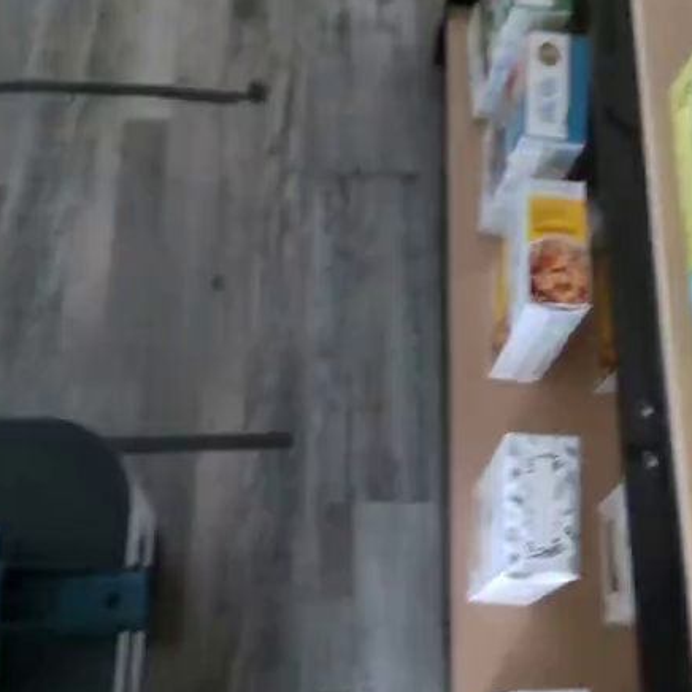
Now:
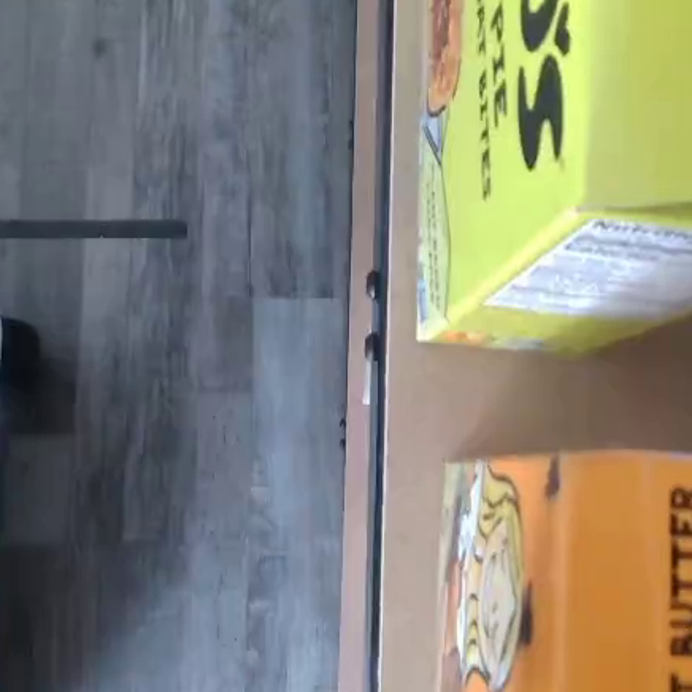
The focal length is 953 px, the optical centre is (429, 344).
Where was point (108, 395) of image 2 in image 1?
[215, 603]
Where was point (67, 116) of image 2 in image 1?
[186, 342]
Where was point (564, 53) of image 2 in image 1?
out of view
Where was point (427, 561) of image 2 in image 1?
out of view
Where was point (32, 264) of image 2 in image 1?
[148, 476]
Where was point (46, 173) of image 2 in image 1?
[165, 393]
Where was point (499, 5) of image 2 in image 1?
out of view
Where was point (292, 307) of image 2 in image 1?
[390, 510]
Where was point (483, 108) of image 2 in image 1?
out of view
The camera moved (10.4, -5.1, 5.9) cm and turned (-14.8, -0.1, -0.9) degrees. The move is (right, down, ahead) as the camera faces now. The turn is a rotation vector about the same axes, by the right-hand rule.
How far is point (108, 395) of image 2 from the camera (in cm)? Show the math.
Match in image 1: (215, 603)
Lens distortion: small
Without the rotation = (215, 603) rotated by (14.8, 0.1, 0.9) degrees = (222, 347)
Parallax in x = 222 - 108 = 114 px
Pixels from centre = 222 - 429 = -207 px
Depth = (focal length * move right - pixels from centre * move ahead) / parallax = (953 * 10.4 - (-207) * 5.9) / 114 = (9911.2 - (-1221.3)) / 114 = 11132.5 / 114 = 97.7 cm
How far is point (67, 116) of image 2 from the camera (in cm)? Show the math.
Match in image 1: (186, 342)
Lens distortion: small
Without the rotation = (186, 342) rotated by (14.8, 0.1, 0.9) degrees = (181, 86)
Parallax in x = 181 - 67 = 114 px
Pixels from centre = 181 - 429 = -248 px
Depth = (focal length * move right - pixels from centre * move ahead) / parallax = (953 * 10.4 - (-248) * 5.9) / 114 = (9911.2 - (-1463.2)) / 114 = 11374.4 / 114 = 99.8 cm
